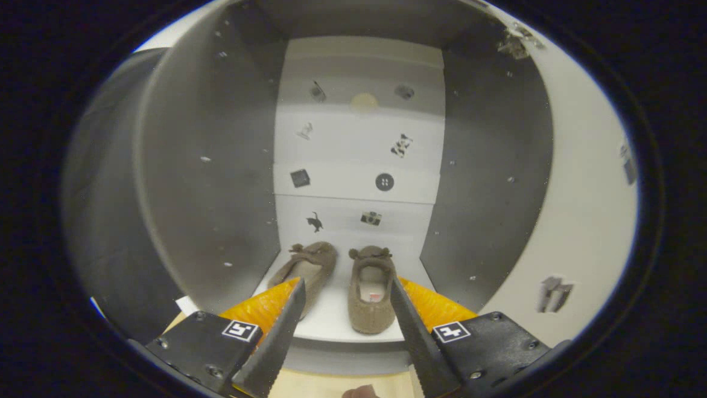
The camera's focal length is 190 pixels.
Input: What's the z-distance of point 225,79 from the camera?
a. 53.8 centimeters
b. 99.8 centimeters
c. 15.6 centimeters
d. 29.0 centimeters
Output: c.
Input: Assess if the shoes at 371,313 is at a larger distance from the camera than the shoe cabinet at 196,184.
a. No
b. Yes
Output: b.
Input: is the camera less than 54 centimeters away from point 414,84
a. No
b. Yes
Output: b.
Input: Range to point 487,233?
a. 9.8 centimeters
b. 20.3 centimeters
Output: b.
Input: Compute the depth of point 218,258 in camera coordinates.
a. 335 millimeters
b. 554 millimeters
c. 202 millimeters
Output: c.
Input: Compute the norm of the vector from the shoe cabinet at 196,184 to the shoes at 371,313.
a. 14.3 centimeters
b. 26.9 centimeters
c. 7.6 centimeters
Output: b.
